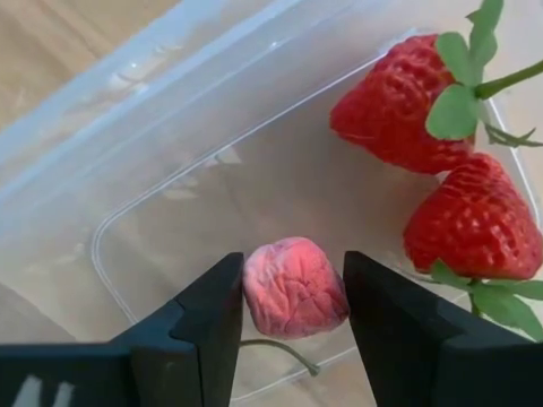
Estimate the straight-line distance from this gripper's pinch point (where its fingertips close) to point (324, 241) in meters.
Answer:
0.01

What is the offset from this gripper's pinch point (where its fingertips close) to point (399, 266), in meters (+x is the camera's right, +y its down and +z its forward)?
(0.034, 0.001, 0.009)

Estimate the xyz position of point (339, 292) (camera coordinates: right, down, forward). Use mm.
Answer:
(18, 23, 95)

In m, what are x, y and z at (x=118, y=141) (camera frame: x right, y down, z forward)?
(-0.045, -0.018, 0.107)

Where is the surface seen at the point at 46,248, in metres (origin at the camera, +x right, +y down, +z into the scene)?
(-0.072, 0.014, 0.114)

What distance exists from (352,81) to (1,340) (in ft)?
0.47

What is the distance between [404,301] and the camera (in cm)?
7.3

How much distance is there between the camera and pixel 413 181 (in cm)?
11.2

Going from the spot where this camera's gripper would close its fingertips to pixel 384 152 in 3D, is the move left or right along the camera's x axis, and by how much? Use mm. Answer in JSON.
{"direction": "right", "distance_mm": 21}

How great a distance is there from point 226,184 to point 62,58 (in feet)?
0.19

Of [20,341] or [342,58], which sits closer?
[342,58]

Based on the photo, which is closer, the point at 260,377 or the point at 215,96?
the point at 215,96

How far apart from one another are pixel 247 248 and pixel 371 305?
0.148 feet

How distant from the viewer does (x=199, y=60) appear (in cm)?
10.2

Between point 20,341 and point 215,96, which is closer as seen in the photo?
point 215,96

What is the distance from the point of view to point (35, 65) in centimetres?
10.1

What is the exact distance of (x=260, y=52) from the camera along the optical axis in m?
0.10

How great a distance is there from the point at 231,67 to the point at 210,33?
10 mm

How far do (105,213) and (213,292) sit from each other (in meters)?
0.05

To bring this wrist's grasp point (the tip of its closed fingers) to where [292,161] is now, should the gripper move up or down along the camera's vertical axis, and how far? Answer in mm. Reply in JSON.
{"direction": "up", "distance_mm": 32}

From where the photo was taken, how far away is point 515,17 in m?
0.10

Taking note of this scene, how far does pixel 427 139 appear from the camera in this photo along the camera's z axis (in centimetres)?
8.6

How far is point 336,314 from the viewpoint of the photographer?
9.2cm

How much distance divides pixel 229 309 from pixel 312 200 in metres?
0.05

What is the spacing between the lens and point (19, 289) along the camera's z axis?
118 mm
